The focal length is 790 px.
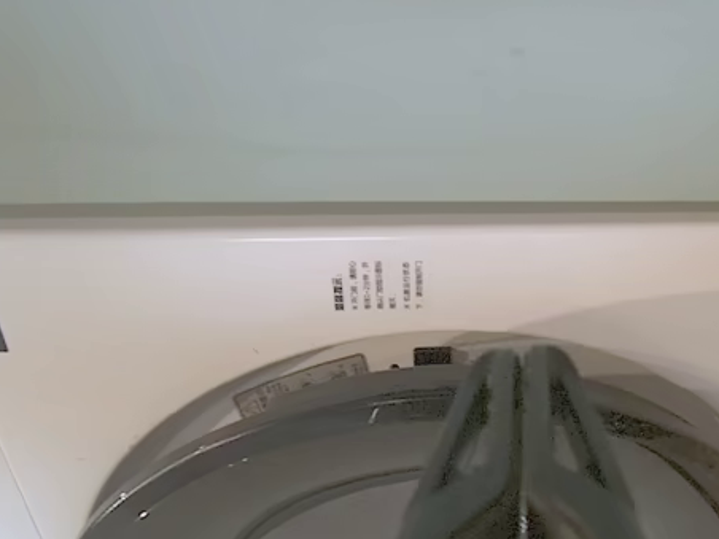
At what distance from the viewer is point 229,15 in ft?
1.07

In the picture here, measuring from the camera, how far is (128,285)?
0.40 m

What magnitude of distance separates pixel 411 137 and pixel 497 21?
0.06 metres

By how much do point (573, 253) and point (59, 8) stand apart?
24.3 cm

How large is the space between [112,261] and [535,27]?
0.22 metres

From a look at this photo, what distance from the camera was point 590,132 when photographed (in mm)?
344

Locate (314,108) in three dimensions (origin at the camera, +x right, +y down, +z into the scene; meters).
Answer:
(-0.019, -0.069, 0.345)

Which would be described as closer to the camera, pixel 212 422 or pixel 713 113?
pixel 713 113

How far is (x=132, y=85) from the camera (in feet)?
1.13

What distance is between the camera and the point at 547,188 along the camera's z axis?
14.12 inches

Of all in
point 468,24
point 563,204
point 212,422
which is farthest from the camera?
point 212,422

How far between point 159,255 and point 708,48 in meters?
0.27

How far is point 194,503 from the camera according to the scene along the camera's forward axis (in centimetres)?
43.6

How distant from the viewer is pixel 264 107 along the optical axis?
0.35m

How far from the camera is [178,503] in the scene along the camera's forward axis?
16.97 inches

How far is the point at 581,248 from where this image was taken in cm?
37.6

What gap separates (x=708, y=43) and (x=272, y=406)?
26.8 centimetres

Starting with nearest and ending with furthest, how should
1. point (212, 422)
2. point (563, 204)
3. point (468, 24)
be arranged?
point (468, 24) → point (563, 204) → point (212, 422)

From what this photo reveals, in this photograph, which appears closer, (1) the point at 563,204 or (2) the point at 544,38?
(2) the point at 544,38

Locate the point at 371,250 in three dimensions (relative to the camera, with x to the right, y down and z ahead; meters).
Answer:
(0.006, -0.009, 0.380)

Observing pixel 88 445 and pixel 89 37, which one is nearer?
pixel 89 37

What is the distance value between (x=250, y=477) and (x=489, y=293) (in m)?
0.16

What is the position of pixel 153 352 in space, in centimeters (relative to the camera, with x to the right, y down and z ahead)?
(-10.1, 4.1, 41.9)
